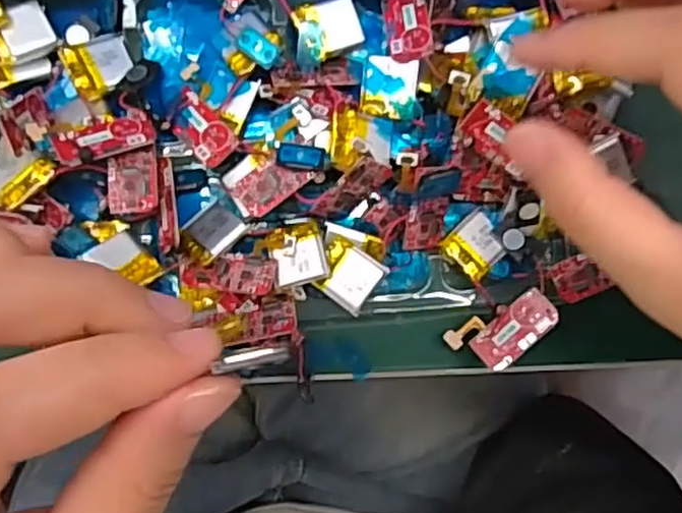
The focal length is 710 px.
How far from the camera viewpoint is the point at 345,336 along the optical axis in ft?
0.812

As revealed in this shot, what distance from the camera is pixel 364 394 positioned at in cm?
37.7

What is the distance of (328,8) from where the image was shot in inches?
9.21

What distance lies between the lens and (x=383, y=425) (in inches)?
14.98

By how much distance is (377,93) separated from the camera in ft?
0.766

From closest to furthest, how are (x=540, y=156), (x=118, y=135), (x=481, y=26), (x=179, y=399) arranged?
(x=179, y=399) → (x=540, y=156) → (x=118, y=135) → (x=481, y=26)

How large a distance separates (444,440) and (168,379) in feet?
0.929

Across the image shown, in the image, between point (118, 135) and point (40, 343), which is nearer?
point (40, 343)

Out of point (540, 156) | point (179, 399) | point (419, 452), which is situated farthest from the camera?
point (419, 452)

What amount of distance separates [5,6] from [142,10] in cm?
4.1

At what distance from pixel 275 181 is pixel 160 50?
6.0 cm

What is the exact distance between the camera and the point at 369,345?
249mm

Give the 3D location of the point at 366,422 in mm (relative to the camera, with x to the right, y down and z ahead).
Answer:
(14, 90, 381)

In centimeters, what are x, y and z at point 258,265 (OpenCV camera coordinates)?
(-2.6, 0.3, 22.6)

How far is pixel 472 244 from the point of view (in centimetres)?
24.2

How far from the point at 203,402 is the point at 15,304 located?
3.7 centimetres

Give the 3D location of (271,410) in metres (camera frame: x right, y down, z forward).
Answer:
(-0.039, 0.086, 0.397)

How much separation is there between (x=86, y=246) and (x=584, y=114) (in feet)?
0.536

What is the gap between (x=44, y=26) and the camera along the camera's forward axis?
0.222 m

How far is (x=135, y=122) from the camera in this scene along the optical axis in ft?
0.714

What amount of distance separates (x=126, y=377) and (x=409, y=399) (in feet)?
0.886

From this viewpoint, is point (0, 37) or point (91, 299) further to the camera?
point (0, 37)

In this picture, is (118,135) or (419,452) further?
(419,452)
